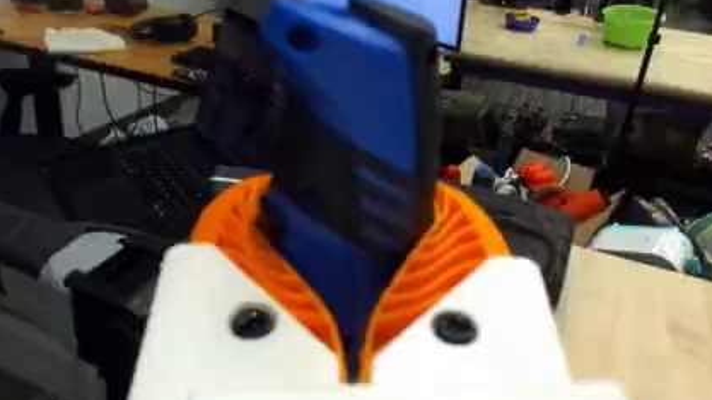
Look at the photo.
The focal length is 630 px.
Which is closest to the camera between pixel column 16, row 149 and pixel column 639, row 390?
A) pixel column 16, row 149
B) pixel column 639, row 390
B)
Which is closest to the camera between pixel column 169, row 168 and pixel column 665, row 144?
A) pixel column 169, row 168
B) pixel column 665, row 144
A)
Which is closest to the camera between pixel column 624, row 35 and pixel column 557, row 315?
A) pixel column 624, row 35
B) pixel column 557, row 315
B)
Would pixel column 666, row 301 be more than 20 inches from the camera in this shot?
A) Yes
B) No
A)
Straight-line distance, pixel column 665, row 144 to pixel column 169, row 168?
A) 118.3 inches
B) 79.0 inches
B)
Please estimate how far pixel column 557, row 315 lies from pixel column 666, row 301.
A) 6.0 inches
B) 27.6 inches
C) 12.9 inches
A)
